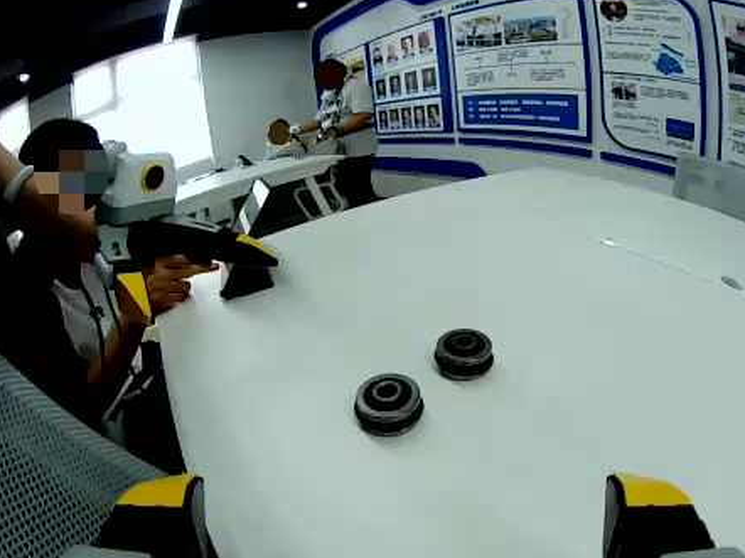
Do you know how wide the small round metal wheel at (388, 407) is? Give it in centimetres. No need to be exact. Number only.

4

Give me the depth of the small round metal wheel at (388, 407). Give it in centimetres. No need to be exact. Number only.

21

